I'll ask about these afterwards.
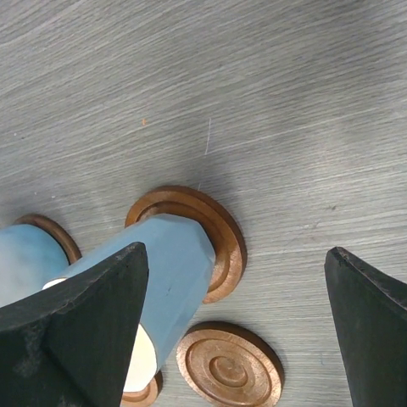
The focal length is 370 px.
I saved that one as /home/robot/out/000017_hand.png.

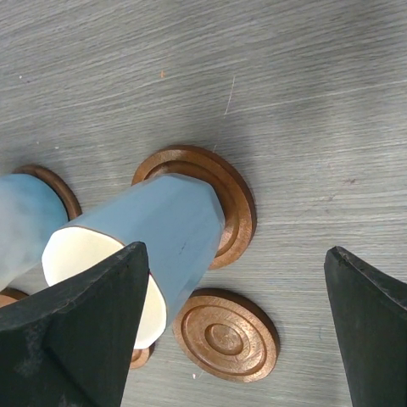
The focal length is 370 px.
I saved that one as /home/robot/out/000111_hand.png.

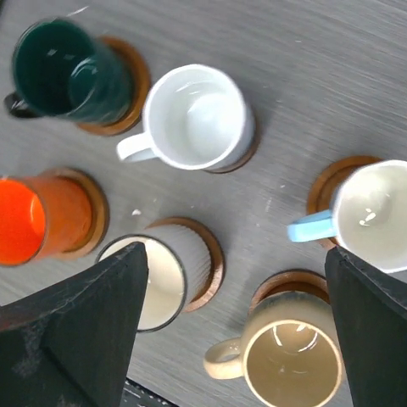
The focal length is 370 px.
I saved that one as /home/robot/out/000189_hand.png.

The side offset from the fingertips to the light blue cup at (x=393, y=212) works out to five inches right.
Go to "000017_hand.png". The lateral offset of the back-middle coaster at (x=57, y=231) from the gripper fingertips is seven inches left.
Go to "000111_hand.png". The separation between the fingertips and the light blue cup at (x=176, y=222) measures three inches.
